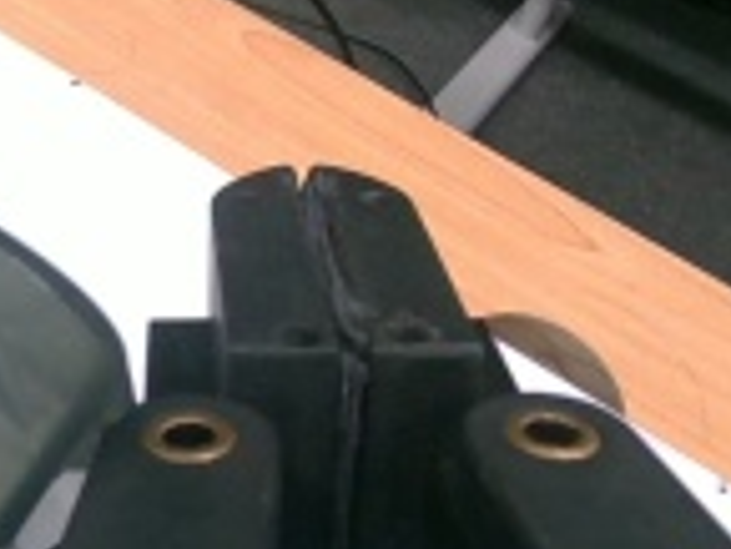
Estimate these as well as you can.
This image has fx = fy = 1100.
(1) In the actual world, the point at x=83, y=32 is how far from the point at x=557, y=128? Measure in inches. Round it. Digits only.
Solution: 50
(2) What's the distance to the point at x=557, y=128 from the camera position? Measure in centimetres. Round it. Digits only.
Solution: 156
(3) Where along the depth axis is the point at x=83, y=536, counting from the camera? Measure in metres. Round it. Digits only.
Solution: 0.06
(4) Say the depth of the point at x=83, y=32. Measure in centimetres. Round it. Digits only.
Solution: 35
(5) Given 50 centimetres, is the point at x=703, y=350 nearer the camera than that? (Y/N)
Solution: Y
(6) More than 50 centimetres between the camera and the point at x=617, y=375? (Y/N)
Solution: N
